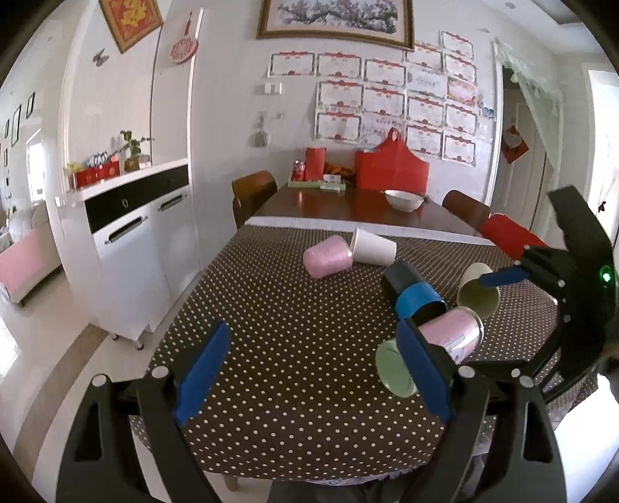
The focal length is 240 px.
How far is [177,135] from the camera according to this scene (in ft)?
4.163

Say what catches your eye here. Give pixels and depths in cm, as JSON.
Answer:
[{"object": "pink cup", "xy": [327, 261], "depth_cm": 41.1}, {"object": "dotted brown tablecloth", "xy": [294, 348], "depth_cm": 28.7}, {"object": "white cabinet", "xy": [135, 240], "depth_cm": 96.6}, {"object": "white bowl", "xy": [404, 199], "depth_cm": 87.1}, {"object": "cream cup", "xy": [478, 296], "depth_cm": 34.9}, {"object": "white paper cup", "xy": [373, 252], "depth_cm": 46.1}]

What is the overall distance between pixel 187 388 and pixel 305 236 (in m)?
0.547

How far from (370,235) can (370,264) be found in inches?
2.51

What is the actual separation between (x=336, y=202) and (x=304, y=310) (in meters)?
0.664

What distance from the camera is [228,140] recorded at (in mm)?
1328

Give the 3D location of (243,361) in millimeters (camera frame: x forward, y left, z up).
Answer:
(262, 82, -123)

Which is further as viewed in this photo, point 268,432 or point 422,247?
point 422,247

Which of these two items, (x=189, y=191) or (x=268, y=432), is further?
(x=189, y=191)

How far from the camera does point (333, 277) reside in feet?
1.440

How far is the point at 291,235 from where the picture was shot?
60.5 cm

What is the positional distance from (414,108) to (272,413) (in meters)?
1.617

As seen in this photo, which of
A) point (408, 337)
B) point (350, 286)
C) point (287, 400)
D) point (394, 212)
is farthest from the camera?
point (394, 212)

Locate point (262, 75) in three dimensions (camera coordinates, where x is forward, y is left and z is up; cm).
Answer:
(112.3, 30.0, 113.4)

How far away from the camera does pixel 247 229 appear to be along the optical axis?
2.061 feet

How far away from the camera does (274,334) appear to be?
30.7 cm

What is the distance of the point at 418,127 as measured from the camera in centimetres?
122.3

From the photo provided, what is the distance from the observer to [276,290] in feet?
1.300
